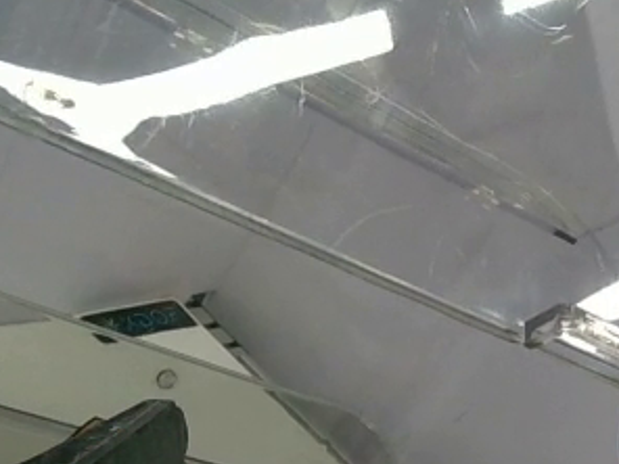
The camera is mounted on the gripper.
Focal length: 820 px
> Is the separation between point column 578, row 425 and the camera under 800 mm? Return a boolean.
true
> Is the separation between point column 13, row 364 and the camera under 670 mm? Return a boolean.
true
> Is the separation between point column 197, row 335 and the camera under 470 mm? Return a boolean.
false
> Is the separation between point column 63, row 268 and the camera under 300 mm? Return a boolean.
false
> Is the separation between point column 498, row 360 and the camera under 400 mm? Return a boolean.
false
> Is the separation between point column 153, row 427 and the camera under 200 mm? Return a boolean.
true
